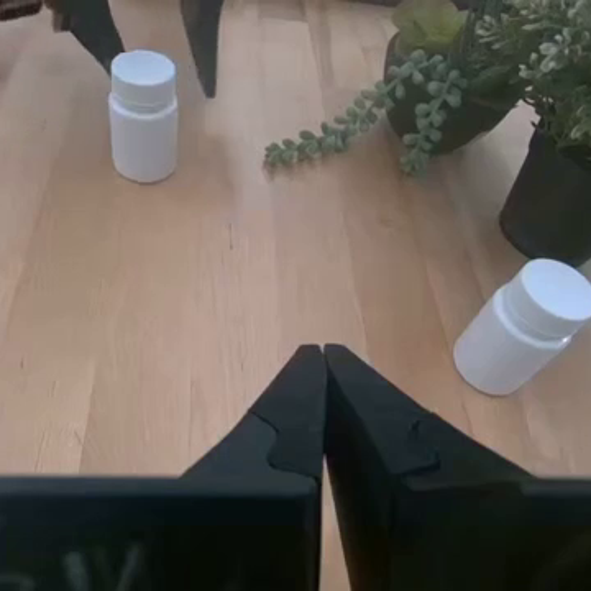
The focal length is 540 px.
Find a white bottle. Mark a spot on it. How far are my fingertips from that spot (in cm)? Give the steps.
Where the fingertips would meet: pixel (321, 387), depth: about 10.9 cm
White bottle: pixel (540, 306), depth: about 23.5 cm
Forward = object depth - fingertip depth = 23.5 - 10.9 = 12.6 cm
Right of the fingertips: about 11.0 cm
Down from the fingertips: about -1.4 cm
Straight-line distance = sqrt(forward^2 + right^2 + down^2) = sqrt(12.6^2 + 11.0^2 + (-1.4)^2) = 16.8 cm
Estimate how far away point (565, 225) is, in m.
0.321
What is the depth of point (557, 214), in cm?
32.0
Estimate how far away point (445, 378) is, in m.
0.287
